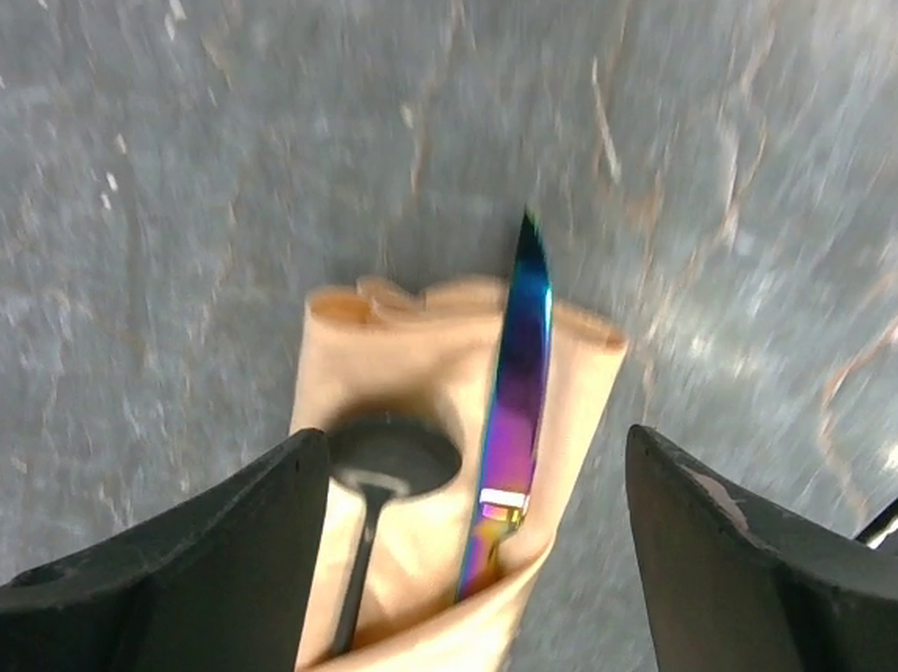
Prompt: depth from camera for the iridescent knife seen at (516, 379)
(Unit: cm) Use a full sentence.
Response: The estimated depth of the iridescent knife seen at (516, 379) from the camera is 22.4 cm.

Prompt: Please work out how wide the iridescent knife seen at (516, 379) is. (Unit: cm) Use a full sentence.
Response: A gripper closing on the iridescent knife seen at (516, 379) needs an opening of about 1.8 cm.

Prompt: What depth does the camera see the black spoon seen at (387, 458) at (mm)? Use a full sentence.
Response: The black spoon seen at (387, 458) appears at a camera distance of 229 mm.

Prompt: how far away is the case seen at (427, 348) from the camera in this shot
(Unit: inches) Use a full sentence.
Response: Relative to the camera, the case seen at (427, 348) sits at a depth of 8.4 in.

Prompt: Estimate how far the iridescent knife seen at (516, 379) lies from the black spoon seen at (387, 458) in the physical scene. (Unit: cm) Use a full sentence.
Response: A string stretched from the black spoon seen at (387, 458) to the iridescent knife seen at (516, 379) would measure 5.1 cm.

